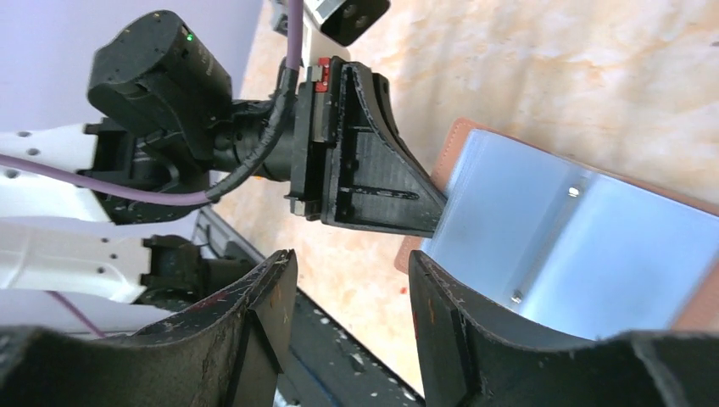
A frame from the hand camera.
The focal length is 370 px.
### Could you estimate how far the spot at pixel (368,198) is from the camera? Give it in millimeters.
230 mm.

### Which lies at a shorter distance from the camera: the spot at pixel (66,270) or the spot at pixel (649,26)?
The spot at pixel (649,26).

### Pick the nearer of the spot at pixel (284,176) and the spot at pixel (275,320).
The spot at pixel (275,320).

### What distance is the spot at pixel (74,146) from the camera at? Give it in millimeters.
259 mm.

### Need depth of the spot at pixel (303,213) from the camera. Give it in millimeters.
218 mm.

